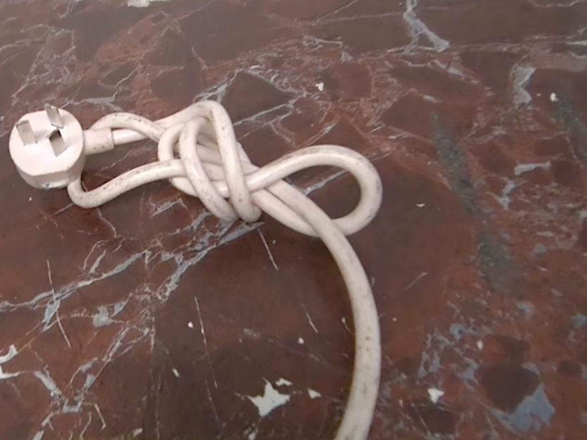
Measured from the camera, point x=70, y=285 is 7.4 in away.
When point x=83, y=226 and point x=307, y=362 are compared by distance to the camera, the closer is point x=307, y=362.
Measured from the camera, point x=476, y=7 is 12.7 in away.
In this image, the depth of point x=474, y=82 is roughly 11.0 in.
